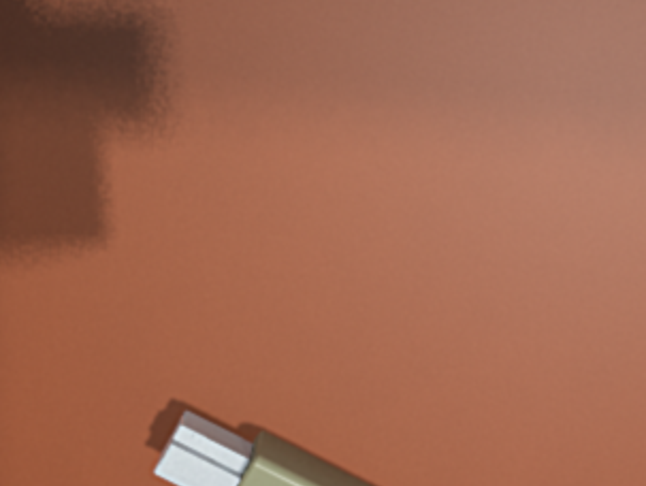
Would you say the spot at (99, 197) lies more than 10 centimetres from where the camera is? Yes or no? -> yes
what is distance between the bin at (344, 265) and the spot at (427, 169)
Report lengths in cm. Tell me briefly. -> Best guess: 2.4 centimetres.
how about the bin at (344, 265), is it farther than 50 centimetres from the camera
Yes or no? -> no
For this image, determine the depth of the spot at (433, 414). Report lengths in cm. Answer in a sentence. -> It's 25.8 centimetres away.
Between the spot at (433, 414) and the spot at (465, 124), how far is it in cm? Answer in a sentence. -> I get 5.8 centimetres.
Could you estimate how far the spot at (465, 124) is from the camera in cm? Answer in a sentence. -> It's roughly 23.9 centimetres from the lens.
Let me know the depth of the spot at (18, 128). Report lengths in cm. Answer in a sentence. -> Its depth is about 24.4 centimetres.
